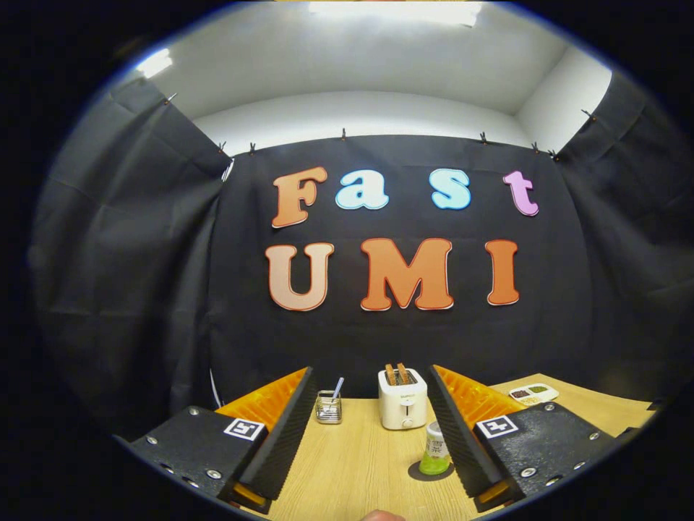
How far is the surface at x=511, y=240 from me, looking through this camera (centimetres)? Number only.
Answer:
84.9
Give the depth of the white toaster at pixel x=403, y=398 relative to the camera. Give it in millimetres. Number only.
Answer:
454
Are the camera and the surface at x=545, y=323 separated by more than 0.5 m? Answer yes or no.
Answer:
Yes.
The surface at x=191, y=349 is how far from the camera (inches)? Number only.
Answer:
28.9
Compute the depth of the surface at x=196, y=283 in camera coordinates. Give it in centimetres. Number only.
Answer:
85.8
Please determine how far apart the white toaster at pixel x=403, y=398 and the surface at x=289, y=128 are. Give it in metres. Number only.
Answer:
2.112
